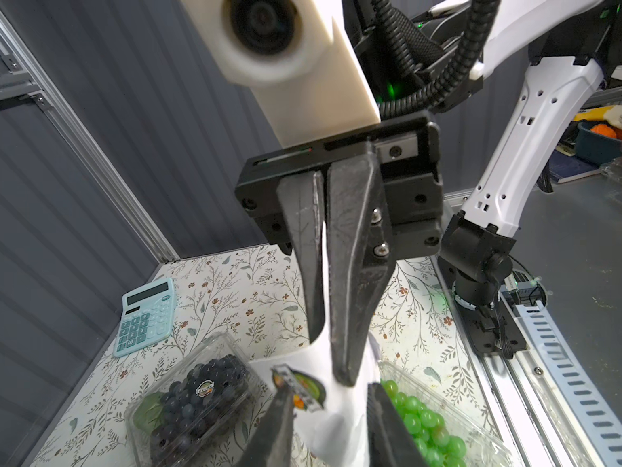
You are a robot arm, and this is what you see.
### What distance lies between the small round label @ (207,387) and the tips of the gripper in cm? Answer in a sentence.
The gap between the jaw tips and the small round label @ (207,387) is about 36.5 cm.

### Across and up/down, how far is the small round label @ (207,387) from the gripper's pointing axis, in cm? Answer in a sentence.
To center the small round label @ (207,387) on the tool axis, the gripper moves 17.0 cm to the left and 25.7 cm down.

